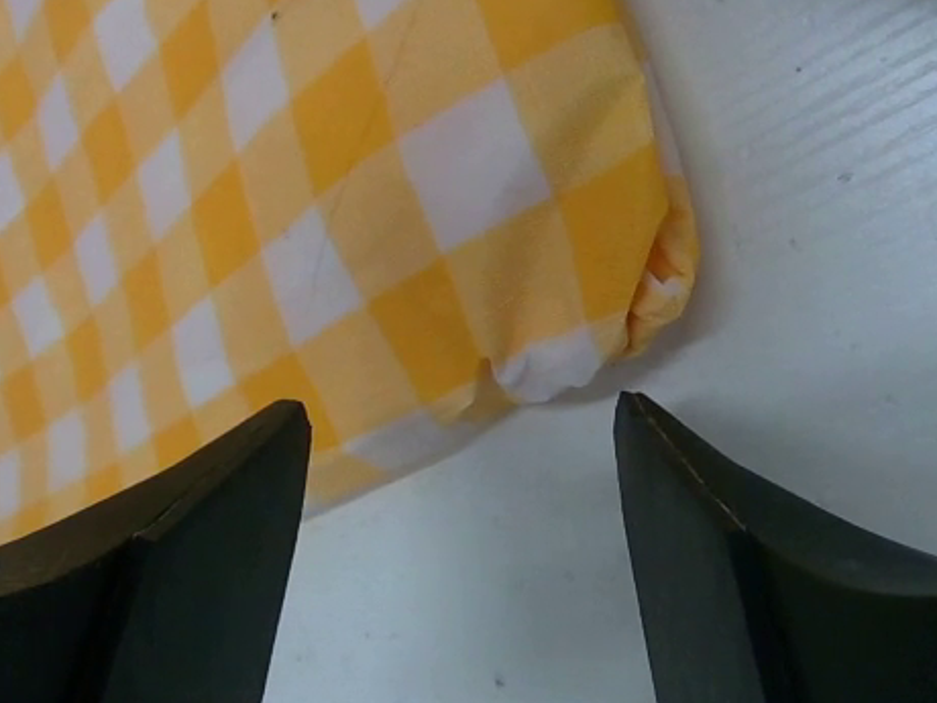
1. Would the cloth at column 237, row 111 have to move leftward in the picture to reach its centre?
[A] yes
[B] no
B
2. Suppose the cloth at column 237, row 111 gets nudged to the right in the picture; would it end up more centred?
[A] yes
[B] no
A
